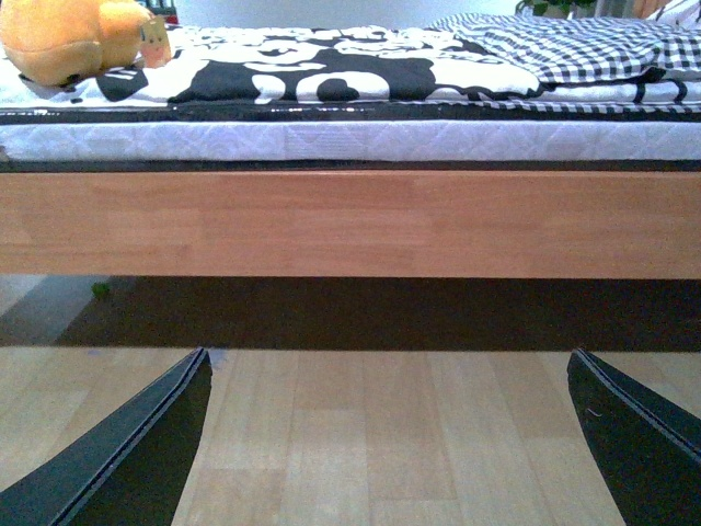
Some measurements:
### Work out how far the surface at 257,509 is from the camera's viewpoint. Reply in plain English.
24.9 inches.

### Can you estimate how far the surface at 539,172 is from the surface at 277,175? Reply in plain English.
I'd say 15.2 inches.

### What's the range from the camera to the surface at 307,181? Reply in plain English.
That's 25.2 inches.

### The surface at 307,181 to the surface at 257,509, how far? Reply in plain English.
Just about 19.1 inches.

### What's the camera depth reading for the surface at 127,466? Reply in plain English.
2.7 inches from the camera.

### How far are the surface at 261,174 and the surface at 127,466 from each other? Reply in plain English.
I'd say 23.6 inches.

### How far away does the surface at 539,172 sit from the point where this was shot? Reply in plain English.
Looks like 25.3 inches.

